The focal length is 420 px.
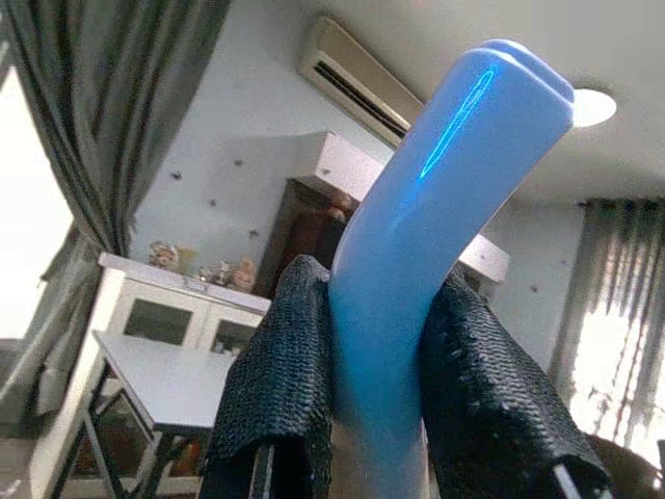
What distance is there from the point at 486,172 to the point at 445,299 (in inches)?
0.96

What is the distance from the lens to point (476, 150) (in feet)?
0.237

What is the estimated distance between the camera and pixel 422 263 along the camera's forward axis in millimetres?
74

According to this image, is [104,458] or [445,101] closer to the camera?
[445,101]

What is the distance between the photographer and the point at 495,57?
7.2cm

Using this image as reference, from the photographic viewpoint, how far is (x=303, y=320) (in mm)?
72

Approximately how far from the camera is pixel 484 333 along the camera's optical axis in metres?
0.070

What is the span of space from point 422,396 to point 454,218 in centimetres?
3.2

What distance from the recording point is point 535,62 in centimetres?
7.4

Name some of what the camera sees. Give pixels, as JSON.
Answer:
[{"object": "wall air conditioner", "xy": [353, 81]}]

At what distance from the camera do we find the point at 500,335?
0.071 meters

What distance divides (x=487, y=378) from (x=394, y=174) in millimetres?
38

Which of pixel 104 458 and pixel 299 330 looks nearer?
pixel 299 330

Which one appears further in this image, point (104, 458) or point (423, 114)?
point (104, 458)

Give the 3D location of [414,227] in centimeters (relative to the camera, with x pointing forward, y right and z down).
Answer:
(7.3, 1.4, -0.3)

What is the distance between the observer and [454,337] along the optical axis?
0.229 feet

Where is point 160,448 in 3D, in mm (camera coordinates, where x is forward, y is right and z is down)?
(770, -319, 379)

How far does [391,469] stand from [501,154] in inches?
2.42
